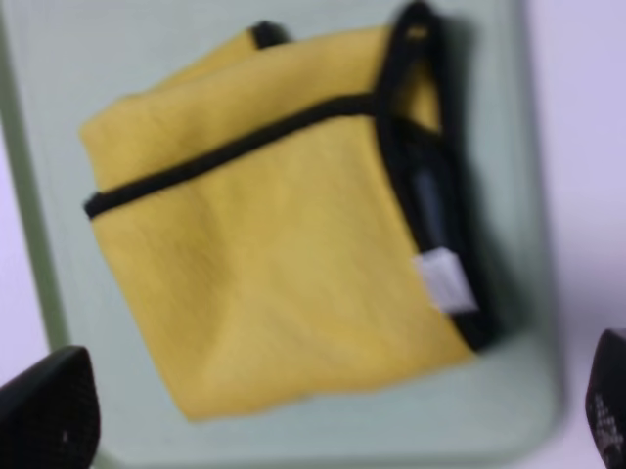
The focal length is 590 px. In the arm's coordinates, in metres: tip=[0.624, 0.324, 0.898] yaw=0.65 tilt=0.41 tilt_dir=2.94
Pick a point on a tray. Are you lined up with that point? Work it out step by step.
Tray: at (74, 54)
Where the gripper would land: (408, 282)
Gap right in the picture ≈ -0.182 m
Gap up in the picture ≈ 0.108 m
Picture right, in the arm's axes = (cos(yaw), sin(yaw)) = (cos(0.65), sin(0.65)) = (0.796, 0.605)
Picture up, in the arm's axes = (-sin(yaw), cos(yaw)) = (-0.605, 0.796)
Move = gap right · picture right + gap up · picture up = -0.182 · (0.796, 0.605) + 0.108 · (-0.605, 0.796) = (-0.210, -0.024) m
Target = tip + move = (0.624, 0.324) + (-0.210, -0.024) = (0.414, 0.300) m
Length of the move = √((-0.210)² + (-0.024)²) = 0.211 m
Lined up (within 0.02 m)? 0.211 ≥ 0.02, so no
